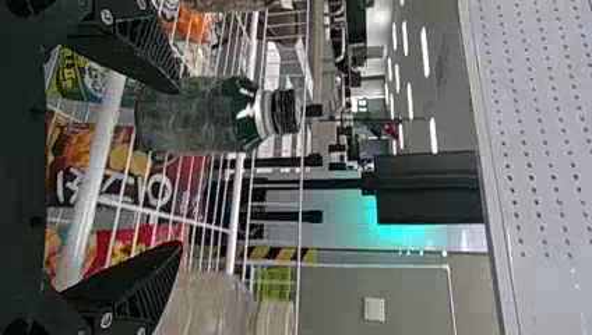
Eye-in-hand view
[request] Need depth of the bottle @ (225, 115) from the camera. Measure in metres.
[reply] Roughly 0.229 m.
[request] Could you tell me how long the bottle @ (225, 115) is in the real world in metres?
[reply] Roughly 0.133 m.
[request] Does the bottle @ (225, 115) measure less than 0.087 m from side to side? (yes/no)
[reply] Yes.
